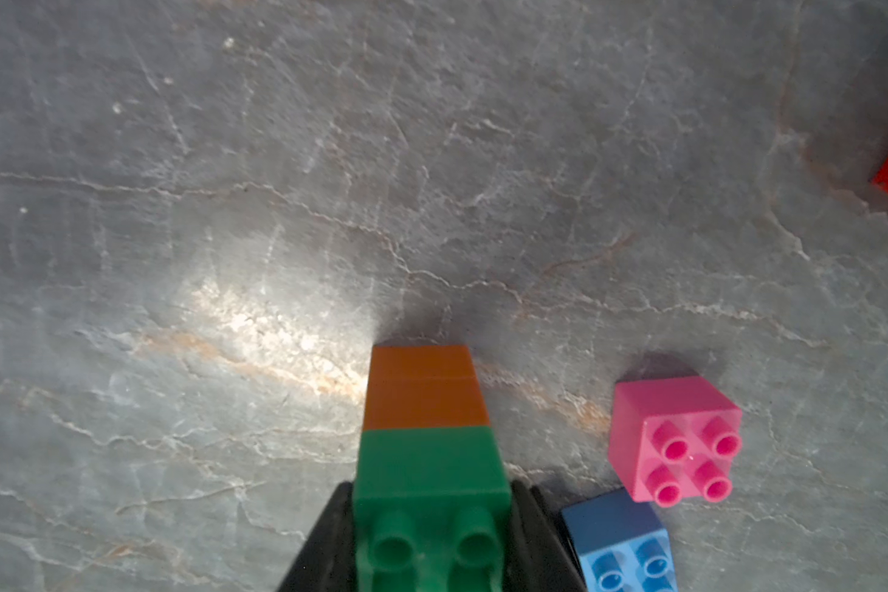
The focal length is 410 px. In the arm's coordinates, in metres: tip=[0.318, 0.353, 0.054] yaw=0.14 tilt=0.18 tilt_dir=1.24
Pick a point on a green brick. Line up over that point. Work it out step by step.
Green brick: at (431, 464)
Spot straight below the gripper: (427, 509)
Error right in the picture ≈ 0.001 m
Error up in the picture ≈ 0.015 m
Picture right, in the arm's axes = (cos(yaw), sin(yaw)) = (cos(0.14), sin(0.14)) = (0.990, 0.140)
Picture up, in the arm's axes = (-sin(yaw), cos(yaw)) = (-0.140, 0.990)
Move = error right × picture right + error up × picture up = 0.001 × (0.990, 0.140) + 0.015 × (-0.140, 0.990) = (-0.001, 0.015) m
Goal = tip + move = (0.318, 0.353) + (-0.001, 0.015) = (0.317, 0.368) m
Length of the move = √((-0.001)² + 0.015²) = 0.015 m
Lined up before the move (within 0.02 m)? 0.015 < 0.02, so yes
